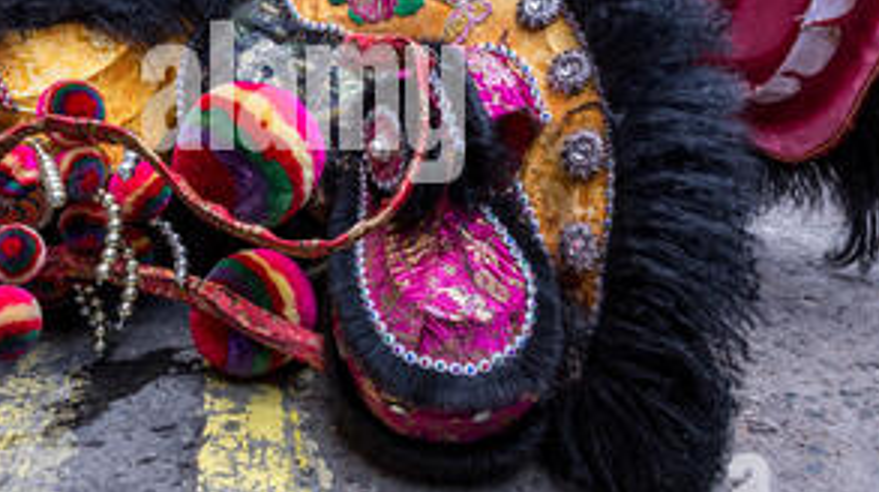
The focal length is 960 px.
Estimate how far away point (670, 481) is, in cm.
41.8
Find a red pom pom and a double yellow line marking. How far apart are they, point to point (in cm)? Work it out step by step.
Red pom pom: at (262, 292), depth: about 49.0 cm
Double yellow line marking: at (37, 448), depth: about 46.9 cm
Difference in the image plane: about 13.1 cm
Depth difference = 49.0 - 46.9 = 2.1 cm
Straight-line distance = sqrt(difference in the image plane^2 + depth difference^2) = sqrt(13.1^2 + 2.1^2) = 13.3 cm
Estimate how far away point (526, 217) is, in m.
0.476
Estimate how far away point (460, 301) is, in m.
0.429
